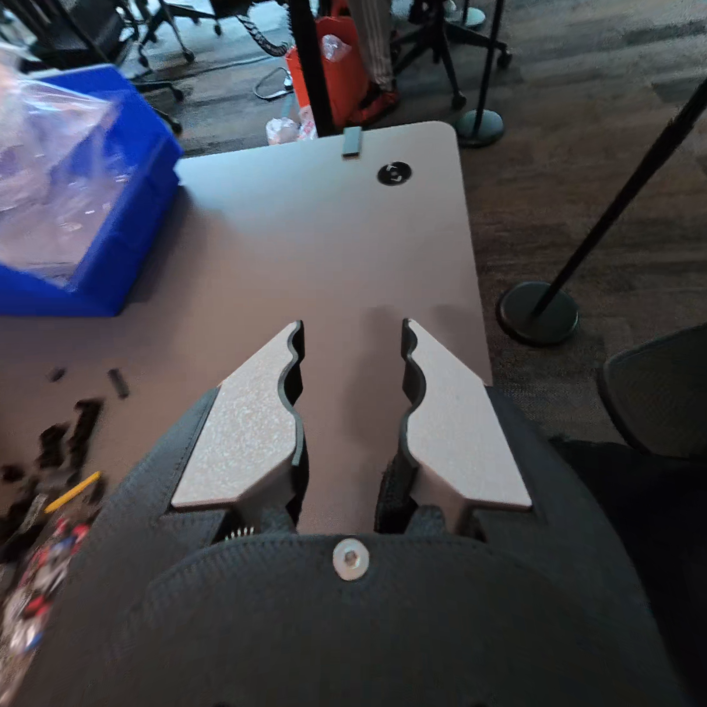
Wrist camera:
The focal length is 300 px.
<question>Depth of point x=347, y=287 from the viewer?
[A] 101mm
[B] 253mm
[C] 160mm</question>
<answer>B</answer>
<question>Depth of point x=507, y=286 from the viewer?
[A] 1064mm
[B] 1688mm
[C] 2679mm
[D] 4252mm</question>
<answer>A</answer>
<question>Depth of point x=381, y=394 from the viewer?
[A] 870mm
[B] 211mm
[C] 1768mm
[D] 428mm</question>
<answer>B</answer>
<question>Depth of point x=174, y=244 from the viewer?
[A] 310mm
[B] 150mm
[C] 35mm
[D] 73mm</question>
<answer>A</answer>
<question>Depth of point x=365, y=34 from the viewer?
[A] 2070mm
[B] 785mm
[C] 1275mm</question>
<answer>C</answer>
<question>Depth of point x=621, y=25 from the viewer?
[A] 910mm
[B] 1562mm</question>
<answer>B</answer>
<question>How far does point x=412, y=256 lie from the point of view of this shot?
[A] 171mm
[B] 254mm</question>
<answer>B</answer>
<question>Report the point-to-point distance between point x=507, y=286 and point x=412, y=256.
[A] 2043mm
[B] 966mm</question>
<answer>B</answer>
